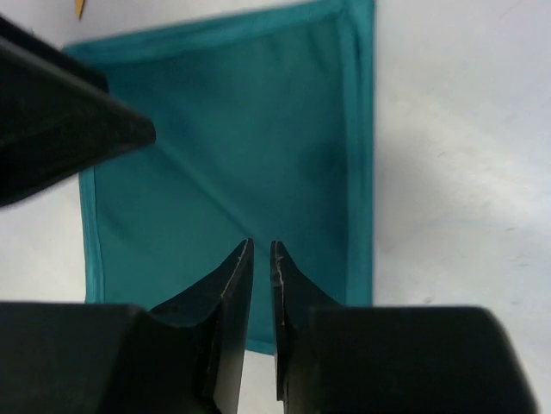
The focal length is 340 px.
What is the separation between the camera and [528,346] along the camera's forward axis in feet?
0.638

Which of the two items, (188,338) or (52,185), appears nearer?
(188,338)

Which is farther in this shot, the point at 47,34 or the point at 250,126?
the point at 47,34

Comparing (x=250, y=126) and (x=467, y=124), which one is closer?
(x=467, y=124)

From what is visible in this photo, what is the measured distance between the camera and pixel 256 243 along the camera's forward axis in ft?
0.804

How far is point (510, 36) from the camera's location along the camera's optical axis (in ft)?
0.573

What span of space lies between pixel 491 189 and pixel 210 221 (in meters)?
0.185

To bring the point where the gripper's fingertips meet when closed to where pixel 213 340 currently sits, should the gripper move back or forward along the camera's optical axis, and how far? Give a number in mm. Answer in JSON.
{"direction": "back", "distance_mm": 86}

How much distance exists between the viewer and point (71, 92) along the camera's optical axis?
5.27 inches

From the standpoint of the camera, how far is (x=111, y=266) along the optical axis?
0.985ft

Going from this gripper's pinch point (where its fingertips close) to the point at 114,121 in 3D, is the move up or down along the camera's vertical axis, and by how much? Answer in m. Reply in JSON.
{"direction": "up", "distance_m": 0.057}

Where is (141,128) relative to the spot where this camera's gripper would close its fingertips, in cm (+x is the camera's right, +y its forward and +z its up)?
(-5.8, 1.1, 5.7)

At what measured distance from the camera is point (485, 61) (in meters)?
0.180

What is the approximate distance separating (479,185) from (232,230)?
0.163m

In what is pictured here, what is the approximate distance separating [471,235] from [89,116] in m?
0.209

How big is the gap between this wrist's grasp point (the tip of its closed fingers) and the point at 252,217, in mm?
95

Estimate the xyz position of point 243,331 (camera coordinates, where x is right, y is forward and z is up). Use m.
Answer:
(-0.011, 0.116, -0.041)

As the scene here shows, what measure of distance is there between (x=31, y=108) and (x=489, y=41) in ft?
0.721

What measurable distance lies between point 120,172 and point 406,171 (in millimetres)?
222

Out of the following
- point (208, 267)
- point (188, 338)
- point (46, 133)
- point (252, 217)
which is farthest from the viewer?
point (208, 267)

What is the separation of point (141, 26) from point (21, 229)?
0.239 m

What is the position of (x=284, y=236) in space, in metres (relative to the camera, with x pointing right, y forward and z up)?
(0.006, 0.236, -0.017)

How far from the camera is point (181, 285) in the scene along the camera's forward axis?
276mm

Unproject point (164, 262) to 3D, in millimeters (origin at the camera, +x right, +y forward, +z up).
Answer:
(-92, 278, -42)

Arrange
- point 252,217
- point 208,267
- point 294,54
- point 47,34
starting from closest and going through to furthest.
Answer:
point 294,54 → point 252,217 → point 208,267 → point 47,34

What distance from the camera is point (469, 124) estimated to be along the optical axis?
0.187 metres

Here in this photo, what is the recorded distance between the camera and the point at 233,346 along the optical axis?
0.091m
